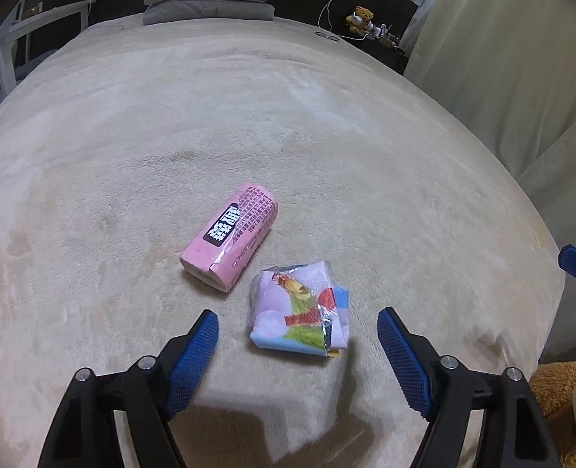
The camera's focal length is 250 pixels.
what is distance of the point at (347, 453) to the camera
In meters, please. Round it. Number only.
0.10
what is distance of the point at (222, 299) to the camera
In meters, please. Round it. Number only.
0.14
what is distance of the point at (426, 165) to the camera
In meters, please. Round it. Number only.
0.31
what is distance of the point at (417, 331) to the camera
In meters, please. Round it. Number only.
0.15
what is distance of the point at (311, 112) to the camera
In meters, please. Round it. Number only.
0.26
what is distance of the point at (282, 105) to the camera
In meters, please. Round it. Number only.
0.27
